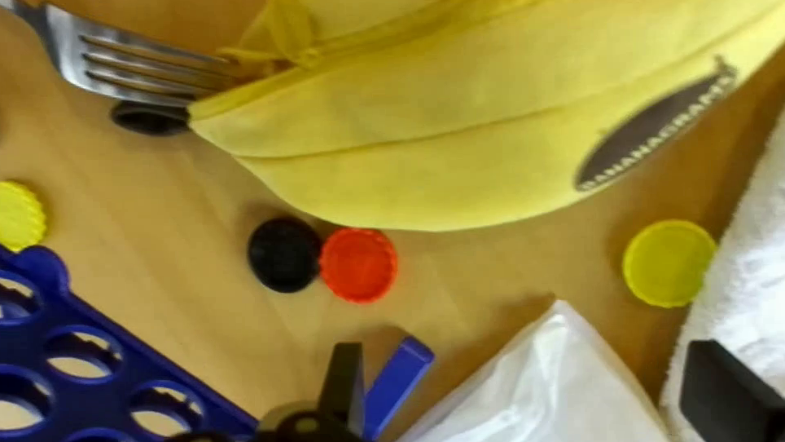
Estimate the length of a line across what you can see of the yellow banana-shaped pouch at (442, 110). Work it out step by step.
Real size ≈ 16.7 cm
Endpoints: (190, 110), (705, 110)
Size in pixels = 705 - 190 = 515 px
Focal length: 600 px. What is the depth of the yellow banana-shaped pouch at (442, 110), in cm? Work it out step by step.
Distance = focal length × real size / size in pixels = 600 × 16.7 / 515 = 19.5 cm
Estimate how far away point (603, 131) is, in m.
0.172
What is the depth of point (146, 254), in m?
0.271
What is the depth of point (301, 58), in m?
0.189
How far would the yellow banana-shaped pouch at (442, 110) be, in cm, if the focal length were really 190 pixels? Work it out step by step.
Distance = focal length × real size / size in pixels = 190 × 16.7 / 515 = 6.2 cm
